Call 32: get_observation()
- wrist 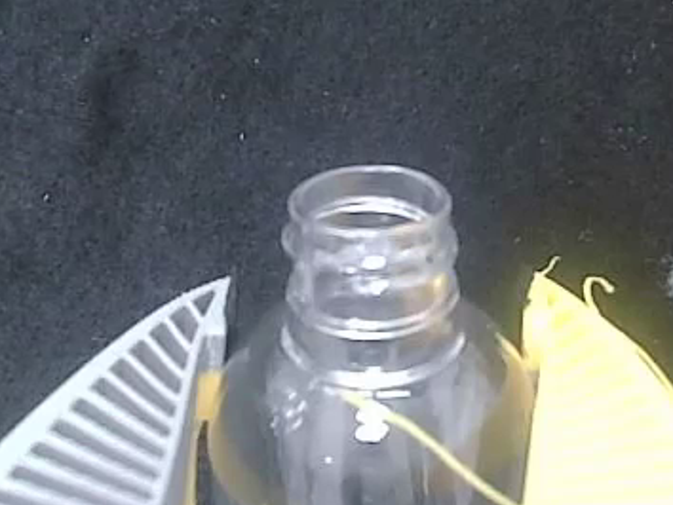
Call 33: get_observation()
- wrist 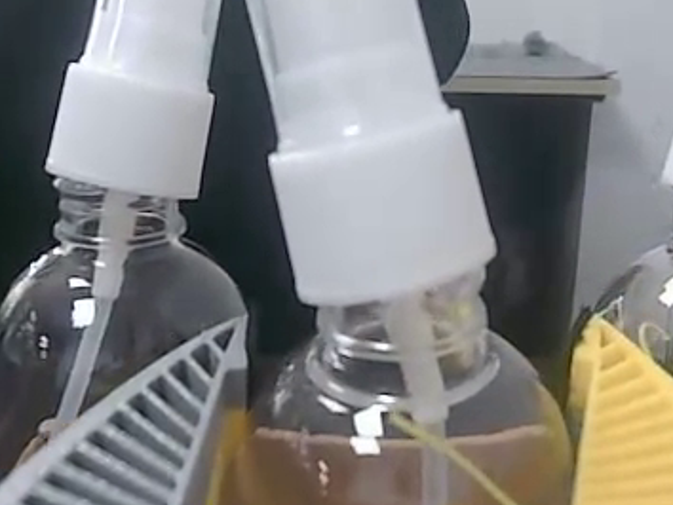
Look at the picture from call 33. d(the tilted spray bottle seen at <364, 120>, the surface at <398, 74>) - 0.3 inches
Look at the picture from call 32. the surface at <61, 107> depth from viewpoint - 6.8 inches
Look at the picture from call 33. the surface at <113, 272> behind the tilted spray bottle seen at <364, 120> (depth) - 1.2 inches
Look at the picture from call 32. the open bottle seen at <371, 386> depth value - 4.3 inches
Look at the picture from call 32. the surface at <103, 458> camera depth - 3.8 inches
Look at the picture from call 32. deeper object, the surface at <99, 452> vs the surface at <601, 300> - The surface at <601, 300>
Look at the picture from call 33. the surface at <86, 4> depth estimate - 17.8 inches
